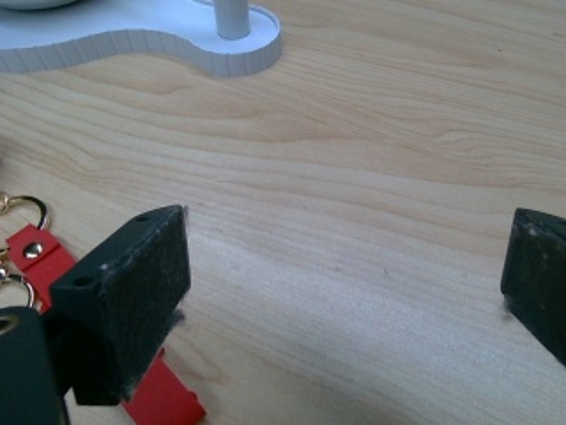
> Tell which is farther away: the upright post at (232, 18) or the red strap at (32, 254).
the upright post
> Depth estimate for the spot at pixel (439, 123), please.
0.207m
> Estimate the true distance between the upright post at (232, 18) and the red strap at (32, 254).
0.161m
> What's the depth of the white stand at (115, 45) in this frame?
0.243m
